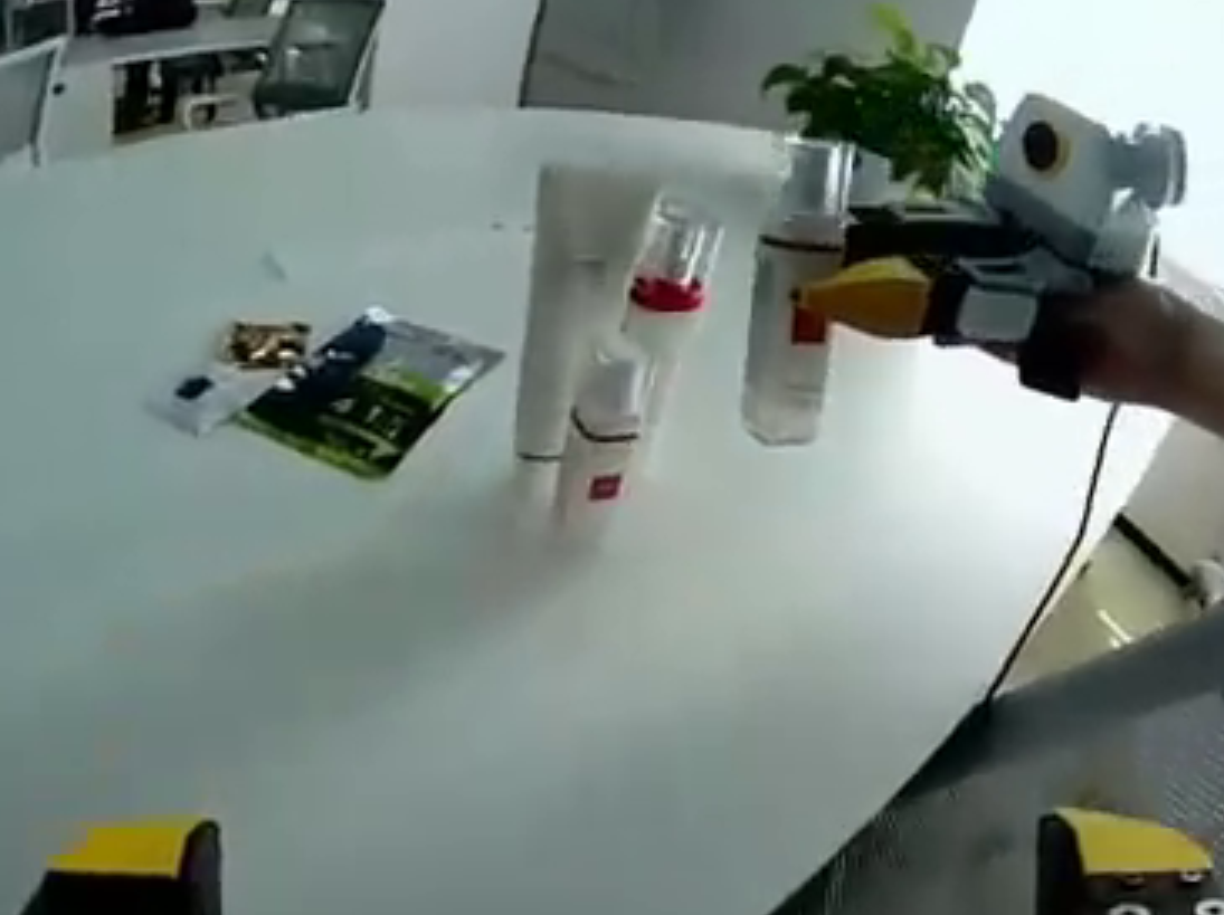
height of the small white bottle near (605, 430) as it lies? It stands 12 cm high.
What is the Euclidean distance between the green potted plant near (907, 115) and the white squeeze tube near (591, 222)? Straight line: 84 cm.
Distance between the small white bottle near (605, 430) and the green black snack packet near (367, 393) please approx 20 cm
